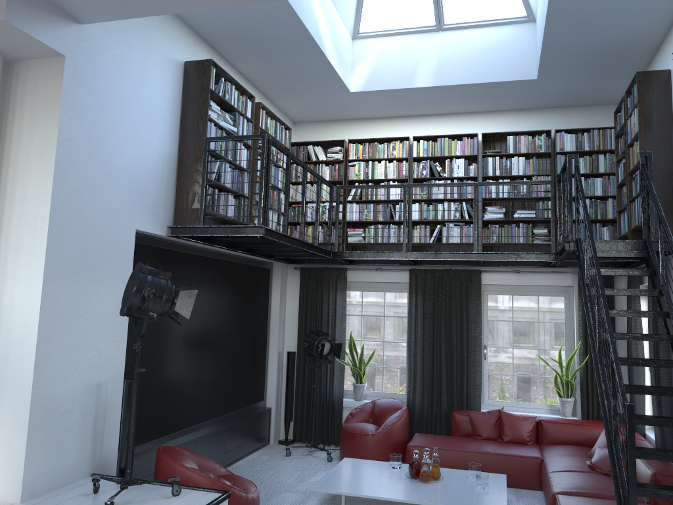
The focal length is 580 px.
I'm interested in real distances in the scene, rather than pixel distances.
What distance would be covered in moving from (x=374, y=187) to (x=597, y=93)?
2.94 m

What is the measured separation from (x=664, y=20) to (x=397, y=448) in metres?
5.22

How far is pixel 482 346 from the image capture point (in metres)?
7.61

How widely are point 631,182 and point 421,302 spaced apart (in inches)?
116

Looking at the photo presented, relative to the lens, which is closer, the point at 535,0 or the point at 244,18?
the point at 244,18

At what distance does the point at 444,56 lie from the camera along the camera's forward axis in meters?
7.07

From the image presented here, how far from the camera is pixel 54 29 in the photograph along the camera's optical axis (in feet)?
13.2

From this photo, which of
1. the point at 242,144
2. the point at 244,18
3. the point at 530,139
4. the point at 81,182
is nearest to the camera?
the point at 81,182

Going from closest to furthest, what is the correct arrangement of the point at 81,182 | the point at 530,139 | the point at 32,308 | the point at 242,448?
1. the point at 32,308
2. the point at 81,182
3. the point at 242,448
4. the point at 530,139

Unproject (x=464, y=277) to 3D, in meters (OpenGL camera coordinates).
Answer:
(1.66, -0.62, -7.56)

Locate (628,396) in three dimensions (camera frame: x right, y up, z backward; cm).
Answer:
(349, -199, -695)

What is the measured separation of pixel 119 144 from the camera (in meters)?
4.69

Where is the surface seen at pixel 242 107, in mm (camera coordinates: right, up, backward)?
(-1022, 1317, -6310)

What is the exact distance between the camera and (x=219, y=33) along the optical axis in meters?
5.86

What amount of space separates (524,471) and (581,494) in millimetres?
1290

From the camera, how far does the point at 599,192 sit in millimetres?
7101

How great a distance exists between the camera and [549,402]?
731 cm

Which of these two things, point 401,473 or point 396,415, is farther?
point 396,415

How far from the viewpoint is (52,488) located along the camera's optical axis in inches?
156

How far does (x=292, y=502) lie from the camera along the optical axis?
5.50m

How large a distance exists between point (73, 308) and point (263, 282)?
3750 mm

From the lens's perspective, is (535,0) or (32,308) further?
(535,0)

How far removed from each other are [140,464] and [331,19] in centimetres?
490
